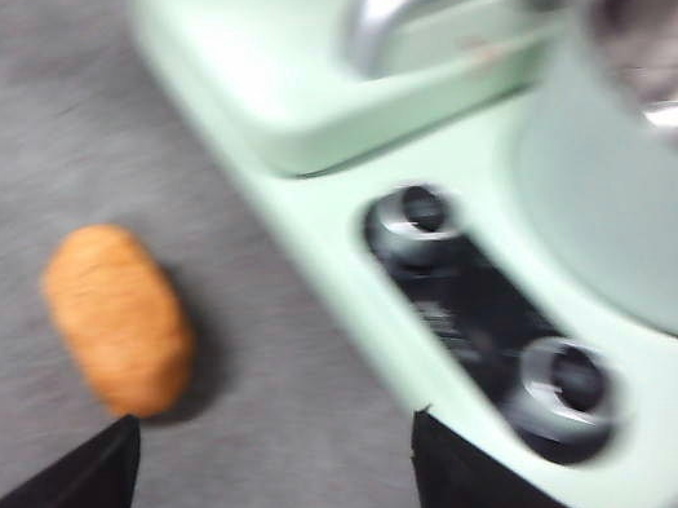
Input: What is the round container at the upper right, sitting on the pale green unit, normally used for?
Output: A pot like that is normally used for cooking food, though this one looks like a toy for pretend cooking.
Input: Need depth of the orange-brown potato at column 118, row 317 from the camera. No need to be exact.
Output: 249 millimetres
Input: Estimate the physical length of the orange-brown potato at column 118, row 317 from the picture. No need to be exact.
Output: 94 millimetres
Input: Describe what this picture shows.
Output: Two dark gripper tips hover over a grey surface with an oblong orange object on it, next to a pale green toy kitchen unit with two knobs, a tap and a pot.
Input: What width must the gripper clear to close on the orange-brown potato at column 118, row 317? No need to be exact.
Output: 52 millimetres
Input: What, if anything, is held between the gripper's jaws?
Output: The gripper isn't holding anything.
